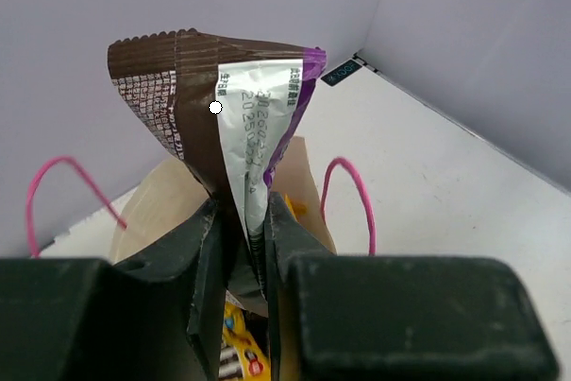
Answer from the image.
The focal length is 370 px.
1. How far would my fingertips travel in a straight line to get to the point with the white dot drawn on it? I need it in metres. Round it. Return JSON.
{"result_m": 0.06}
